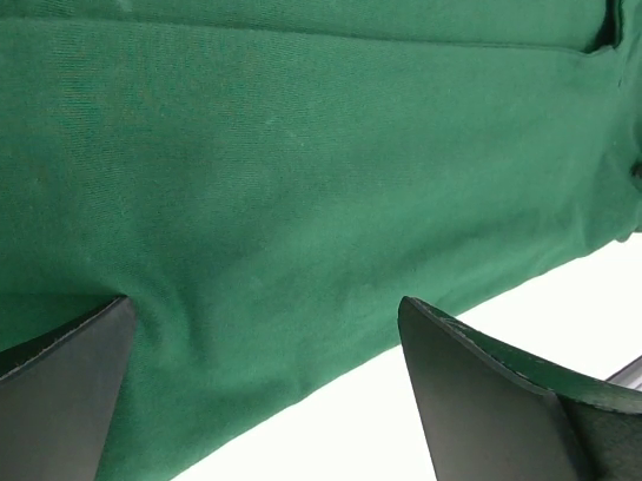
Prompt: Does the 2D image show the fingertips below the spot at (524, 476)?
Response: no

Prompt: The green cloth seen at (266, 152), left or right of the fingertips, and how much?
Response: 0.1 in to the right

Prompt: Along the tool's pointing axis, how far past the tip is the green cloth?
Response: 1.8 in

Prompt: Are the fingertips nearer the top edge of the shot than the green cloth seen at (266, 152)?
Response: no

